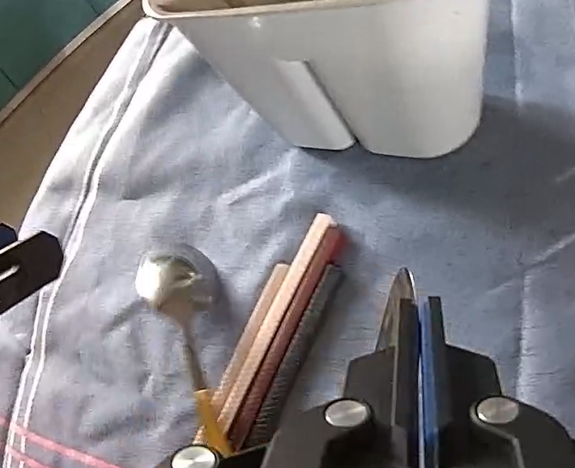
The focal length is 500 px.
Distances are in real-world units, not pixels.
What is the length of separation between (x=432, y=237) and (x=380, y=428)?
5.13 inches

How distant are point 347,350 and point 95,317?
14.0 centimetres

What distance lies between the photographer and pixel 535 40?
217mm

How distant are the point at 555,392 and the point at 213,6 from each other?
21.0cm

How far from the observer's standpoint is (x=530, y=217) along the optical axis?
0.598 feet

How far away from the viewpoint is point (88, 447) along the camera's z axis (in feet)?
0.718

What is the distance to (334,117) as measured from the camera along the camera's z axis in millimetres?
214

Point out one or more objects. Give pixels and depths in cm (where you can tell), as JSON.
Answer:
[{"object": "chopsticks", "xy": [291, 318], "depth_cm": 20.6}, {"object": "gold-handled spoon", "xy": [176, 285]}, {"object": "silver spoon", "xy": [402, 302], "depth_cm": 12.1}, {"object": "holder", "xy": [348, 50], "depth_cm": 15.8}]

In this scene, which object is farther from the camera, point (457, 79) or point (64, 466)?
point (64, 466)

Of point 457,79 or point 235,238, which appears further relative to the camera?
point 235,238

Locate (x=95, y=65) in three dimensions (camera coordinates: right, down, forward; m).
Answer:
(-0.631, -0.497, 1.428)

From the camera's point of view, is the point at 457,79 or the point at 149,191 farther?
the point at 149,191

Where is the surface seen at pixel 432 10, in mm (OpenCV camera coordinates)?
(41, -66, 133)

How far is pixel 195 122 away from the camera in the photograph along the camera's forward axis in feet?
0.953

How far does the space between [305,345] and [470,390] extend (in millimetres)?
119

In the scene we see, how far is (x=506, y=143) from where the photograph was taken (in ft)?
0.660

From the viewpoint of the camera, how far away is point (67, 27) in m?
1.473

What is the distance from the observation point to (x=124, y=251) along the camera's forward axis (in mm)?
268
